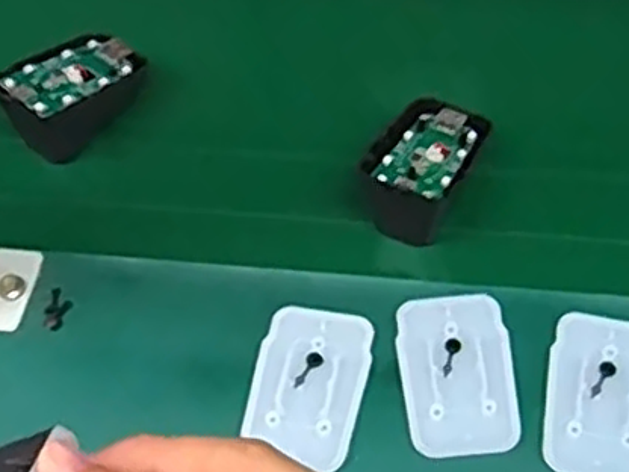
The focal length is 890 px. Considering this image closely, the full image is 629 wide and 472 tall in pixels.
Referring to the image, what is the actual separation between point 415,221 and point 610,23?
6.25 inches

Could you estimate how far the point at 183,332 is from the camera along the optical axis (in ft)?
1.250

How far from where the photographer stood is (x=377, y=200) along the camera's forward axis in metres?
0.416

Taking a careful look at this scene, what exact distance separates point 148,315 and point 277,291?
2.22 inches

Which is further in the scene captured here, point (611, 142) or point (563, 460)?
point (611, 142)

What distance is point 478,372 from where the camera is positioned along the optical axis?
355 mm

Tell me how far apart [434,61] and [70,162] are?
190mm

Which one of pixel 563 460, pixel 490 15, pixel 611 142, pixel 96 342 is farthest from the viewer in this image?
pixel 490 15

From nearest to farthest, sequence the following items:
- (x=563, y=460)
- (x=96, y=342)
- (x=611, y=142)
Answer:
(x=563, y=460), (x=96, y=342), (x=611, y=142)

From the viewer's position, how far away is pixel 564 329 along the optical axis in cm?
36.3

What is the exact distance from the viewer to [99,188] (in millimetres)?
441

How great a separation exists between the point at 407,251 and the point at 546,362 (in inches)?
3.21

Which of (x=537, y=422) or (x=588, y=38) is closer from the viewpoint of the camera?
(x=537, y=422)

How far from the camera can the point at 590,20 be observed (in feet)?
1.507

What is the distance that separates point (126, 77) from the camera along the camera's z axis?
0.457 meters

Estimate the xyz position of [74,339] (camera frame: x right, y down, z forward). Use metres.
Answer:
(-0.102, 0.044, 0.386)

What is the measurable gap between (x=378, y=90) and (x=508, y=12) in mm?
85

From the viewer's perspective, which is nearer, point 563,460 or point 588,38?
point 563,460

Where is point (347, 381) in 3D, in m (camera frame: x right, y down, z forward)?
(0.013, 0.059, 0.357)

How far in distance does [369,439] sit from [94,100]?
22.7 centimetres

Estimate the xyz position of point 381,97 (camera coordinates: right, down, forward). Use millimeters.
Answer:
(34, -70, 447)

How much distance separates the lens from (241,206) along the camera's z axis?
0.430 metres

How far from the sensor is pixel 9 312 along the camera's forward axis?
1.297 feet
